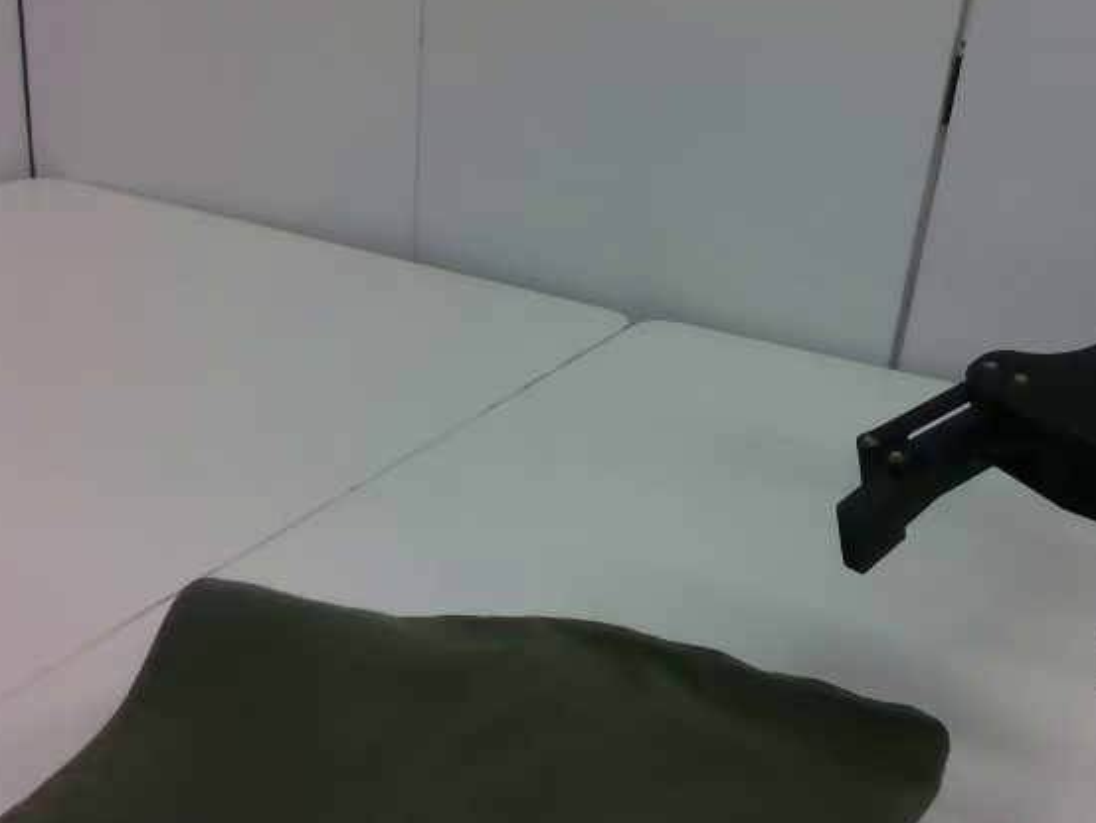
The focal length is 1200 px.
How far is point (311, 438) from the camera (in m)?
0.607
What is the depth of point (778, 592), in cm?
50.4
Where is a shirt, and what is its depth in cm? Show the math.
Location: (450, 758)
Edges: (103, 728), (942, 728)
Size in pixels = 942 − 103 = 839 px
Actual size ≈ 26.9 cm
Depth = focal length × actual size / size in pixels = 1200 × 26.9 / 839 = 38.5 cm
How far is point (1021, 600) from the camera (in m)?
0.517
